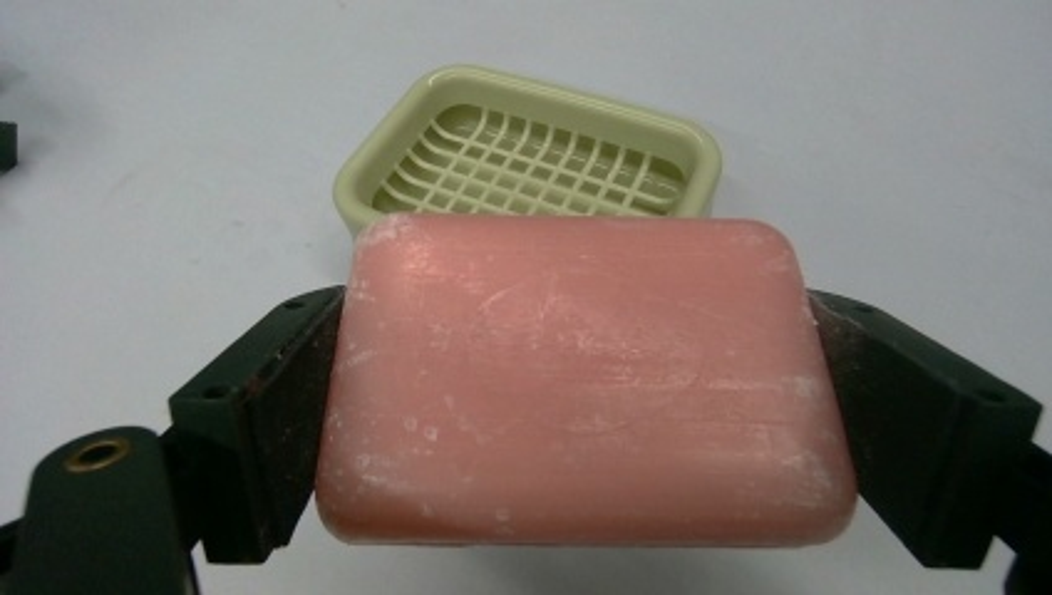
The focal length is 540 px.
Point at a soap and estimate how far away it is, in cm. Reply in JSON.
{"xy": [581, 400], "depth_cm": 7.4}
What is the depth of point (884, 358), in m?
0.073
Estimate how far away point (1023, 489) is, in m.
0.061
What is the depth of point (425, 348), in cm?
7.8
